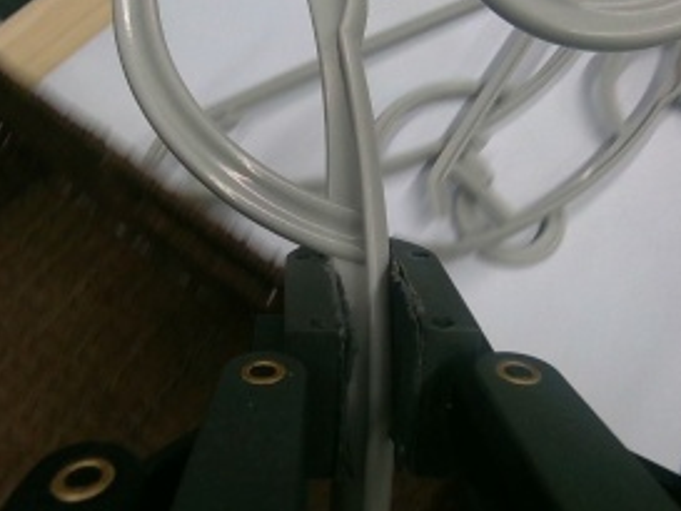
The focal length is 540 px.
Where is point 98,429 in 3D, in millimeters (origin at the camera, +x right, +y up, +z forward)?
(-126, -91, 273)

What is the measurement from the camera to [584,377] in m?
0.296

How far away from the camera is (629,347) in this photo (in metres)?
0.304

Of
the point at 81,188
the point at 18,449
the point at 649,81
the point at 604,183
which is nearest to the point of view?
the point at 18,449

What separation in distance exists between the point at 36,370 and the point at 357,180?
0.263m

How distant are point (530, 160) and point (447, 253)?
0.088 meters

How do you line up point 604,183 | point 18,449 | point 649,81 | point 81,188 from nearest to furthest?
1. point 18,449
2. point 81,188
3. point 604,183
4. point 649,81

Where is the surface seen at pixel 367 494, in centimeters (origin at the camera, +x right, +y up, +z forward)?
(0.4, -3.7, 8.4)

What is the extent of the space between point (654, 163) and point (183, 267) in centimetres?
30.1

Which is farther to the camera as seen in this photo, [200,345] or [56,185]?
[56,185]

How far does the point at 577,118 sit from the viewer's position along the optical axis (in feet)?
1.212

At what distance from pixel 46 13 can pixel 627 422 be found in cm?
52.1

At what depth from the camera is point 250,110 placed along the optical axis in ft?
1.208

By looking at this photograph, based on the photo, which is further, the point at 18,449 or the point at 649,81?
the point at 649,81

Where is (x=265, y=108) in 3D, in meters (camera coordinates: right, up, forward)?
(-0.052, 0.101, 0.369)

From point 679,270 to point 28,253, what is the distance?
38.3cm

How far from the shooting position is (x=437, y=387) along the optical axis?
0.073m

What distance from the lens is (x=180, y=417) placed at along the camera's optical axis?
277mm

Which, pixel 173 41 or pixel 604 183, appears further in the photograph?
pixel 173 41

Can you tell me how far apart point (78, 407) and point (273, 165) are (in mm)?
182

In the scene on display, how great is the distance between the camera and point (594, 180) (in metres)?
0.345

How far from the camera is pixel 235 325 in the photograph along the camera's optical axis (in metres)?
0.298

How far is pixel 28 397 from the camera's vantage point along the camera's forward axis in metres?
0.278
